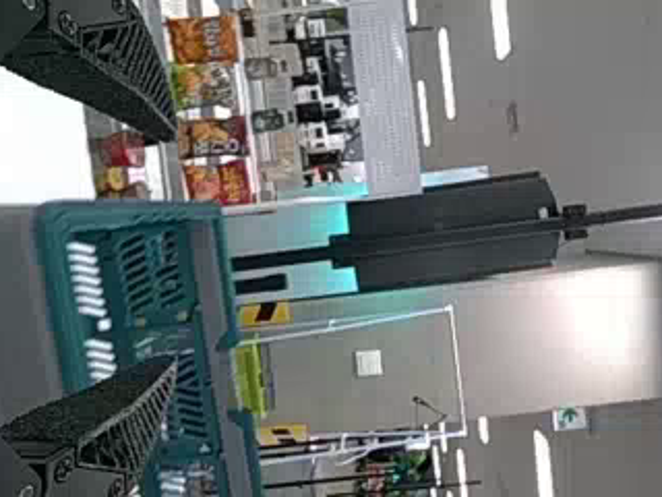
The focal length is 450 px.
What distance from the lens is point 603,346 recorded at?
2.160 metres

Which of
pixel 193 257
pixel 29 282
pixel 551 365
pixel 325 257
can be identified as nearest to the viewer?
pixel 29 282

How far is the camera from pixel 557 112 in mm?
3180

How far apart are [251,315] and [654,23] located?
251.0 cm

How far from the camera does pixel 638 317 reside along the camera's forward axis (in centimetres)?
213.9

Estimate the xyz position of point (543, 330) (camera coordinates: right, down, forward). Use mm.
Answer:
(1060, 408, 2182)

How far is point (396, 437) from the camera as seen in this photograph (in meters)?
2.076

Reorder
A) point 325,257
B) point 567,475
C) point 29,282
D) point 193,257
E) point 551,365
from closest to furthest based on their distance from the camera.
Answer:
1. point 29,282
2. point 193,257
3. point 325,257
4. point 551,365
5. point 567,475

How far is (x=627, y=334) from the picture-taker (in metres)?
2.146

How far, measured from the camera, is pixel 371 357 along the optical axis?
2266 mm

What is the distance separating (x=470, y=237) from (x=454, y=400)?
1.157 m

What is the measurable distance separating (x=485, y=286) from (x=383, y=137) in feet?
3.329

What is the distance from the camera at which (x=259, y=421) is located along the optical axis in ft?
7.665

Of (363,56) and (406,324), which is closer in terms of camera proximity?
(363,56)

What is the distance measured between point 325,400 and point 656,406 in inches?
69.56

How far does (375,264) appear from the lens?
1.528 m

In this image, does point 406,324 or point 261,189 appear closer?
point 261,189

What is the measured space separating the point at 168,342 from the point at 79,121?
41.7cm

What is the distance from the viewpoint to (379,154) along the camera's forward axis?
5.289 feet

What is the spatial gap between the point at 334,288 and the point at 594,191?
183.9 cm

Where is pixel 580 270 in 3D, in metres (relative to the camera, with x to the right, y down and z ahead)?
(1.261, 0.110, 2.196)

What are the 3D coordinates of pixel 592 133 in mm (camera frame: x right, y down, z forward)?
(1674, -735, 2766)

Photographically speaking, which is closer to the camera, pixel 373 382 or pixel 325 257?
pixel 325 257
